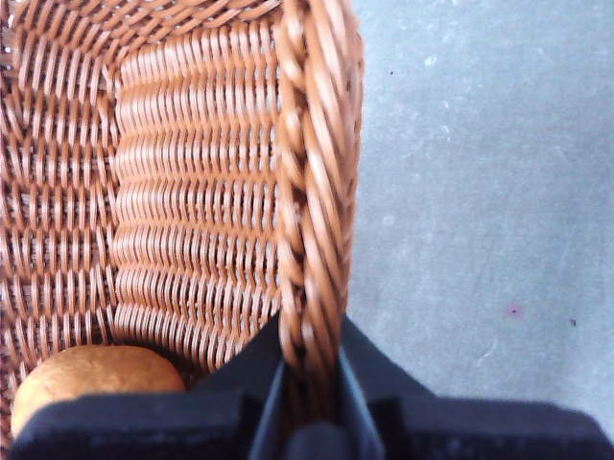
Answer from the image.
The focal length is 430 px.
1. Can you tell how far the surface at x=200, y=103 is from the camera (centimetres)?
18.6
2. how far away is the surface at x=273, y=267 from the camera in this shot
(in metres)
0.162
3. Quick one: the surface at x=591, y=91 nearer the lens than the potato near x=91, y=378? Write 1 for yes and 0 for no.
0
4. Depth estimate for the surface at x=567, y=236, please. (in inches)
12.6
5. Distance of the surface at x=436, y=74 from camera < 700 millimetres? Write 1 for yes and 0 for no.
1
